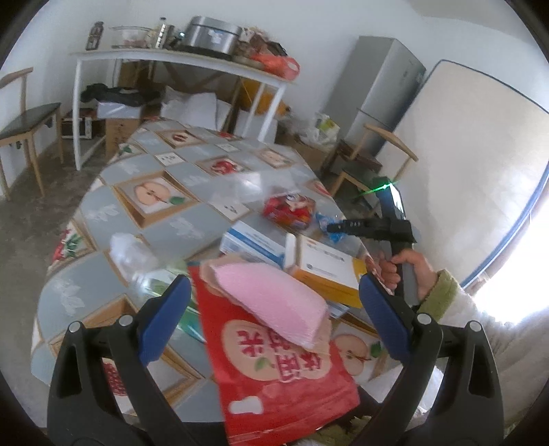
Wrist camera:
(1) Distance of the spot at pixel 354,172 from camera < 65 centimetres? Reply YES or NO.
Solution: NO
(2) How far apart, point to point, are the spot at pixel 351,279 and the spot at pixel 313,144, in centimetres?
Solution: 161.3 centimetres
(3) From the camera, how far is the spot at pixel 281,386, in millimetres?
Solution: 118 millimetres
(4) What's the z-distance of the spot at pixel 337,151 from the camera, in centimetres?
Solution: 171.2 centimetres
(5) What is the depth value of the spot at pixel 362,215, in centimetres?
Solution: 169.8 centimetres
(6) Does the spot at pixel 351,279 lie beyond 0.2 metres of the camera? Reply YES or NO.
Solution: YES
